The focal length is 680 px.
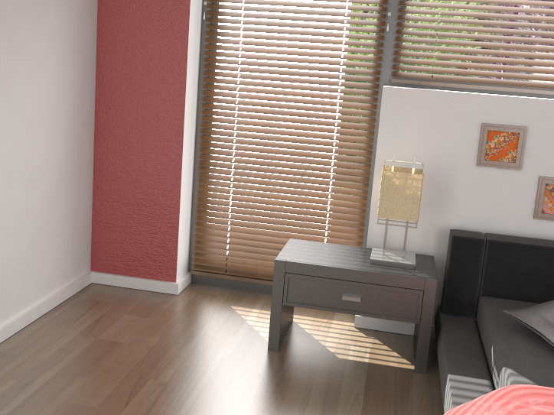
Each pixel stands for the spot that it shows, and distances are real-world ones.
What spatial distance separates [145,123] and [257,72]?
2.13 feet

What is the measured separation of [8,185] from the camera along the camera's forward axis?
2872 millimetres

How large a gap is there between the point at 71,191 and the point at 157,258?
59 centimetres

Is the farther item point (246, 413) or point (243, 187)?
point (243, 187)

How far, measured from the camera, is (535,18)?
3264 mm

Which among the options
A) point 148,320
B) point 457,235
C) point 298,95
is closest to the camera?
point 457,235

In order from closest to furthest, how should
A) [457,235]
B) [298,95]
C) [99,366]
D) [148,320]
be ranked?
[99,366]
[457,235]
[148,320]
[298,95]

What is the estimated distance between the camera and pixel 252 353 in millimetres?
3024

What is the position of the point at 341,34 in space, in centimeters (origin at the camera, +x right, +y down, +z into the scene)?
(33, -88, 345)

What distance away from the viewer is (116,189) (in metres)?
3.65

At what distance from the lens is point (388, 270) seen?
2950 millimetres

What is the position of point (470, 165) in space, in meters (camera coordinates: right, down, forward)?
(0.90, -0.20, 3.18)

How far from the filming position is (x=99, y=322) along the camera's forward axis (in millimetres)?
3225

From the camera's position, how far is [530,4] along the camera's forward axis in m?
3.25

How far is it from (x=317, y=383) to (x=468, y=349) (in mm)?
629

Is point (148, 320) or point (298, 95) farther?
point (298, 95)

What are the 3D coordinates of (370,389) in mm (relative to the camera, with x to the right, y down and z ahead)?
(380, 738, 2775)

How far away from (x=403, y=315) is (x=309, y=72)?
1.36 metres

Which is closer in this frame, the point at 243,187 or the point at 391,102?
the point at 391,102

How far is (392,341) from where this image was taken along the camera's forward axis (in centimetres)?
329

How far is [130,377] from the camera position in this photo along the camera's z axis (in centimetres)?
271

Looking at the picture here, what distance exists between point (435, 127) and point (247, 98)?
3.31 feet

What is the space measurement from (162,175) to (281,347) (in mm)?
1129
